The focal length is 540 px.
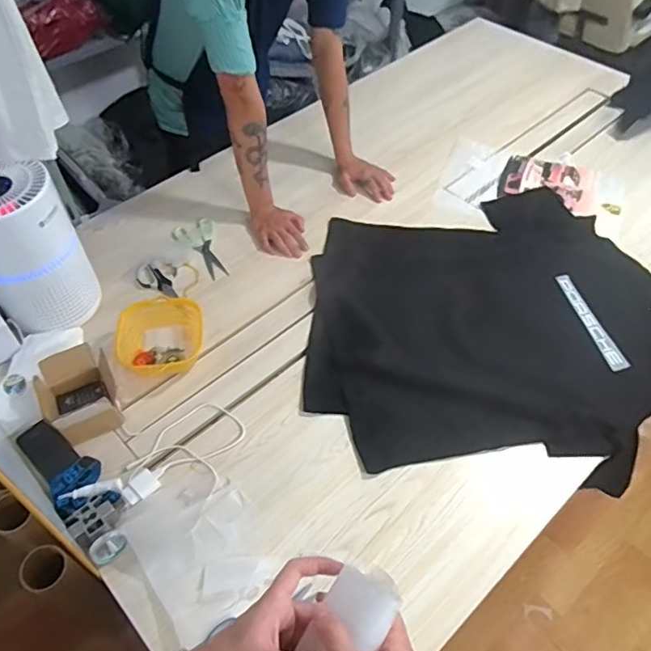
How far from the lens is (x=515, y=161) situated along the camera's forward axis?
5.129 feet

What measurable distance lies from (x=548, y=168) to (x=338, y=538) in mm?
1198

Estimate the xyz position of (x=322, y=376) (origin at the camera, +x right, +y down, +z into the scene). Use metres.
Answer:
(-0.009, 0.102, 1.065)

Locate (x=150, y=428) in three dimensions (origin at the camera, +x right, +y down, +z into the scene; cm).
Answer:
(-33.0, 19.3, 98.1)

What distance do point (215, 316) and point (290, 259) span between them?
9.21 inches

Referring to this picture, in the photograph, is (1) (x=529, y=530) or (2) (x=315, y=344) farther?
(2) (x=315, y=344)

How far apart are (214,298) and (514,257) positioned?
0.68 metres

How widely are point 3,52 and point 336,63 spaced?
72.1 centimetres

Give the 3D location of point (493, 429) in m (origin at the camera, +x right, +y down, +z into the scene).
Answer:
(0.316, 0.198, 1.031)

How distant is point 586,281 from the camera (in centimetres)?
124.6

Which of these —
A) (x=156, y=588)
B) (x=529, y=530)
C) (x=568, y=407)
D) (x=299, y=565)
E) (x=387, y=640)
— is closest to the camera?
(x=387, y=640)

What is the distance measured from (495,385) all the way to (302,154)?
0.80m

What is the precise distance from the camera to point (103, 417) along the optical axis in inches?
36.27

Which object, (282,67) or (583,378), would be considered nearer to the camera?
(583,378)

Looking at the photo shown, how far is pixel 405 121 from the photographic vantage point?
5.540ft

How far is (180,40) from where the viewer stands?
4.205ft

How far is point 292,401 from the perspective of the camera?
1.02 m

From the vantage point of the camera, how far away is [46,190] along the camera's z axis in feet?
3.03

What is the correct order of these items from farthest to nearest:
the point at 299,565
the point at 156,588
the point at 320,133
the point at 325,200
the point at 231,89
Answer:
the point at 320,133 → the point at 325,200 → the point at 231,89 → the point at 156,588 → the point at 299,565

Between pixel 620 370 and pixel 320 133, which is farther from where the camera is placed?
pixel 320 133

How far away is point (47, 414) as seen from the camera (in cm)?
95.9

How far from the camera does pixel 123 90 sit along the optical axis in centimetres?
232.2

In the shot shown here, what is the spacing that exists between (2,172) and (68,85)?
1.48 metres
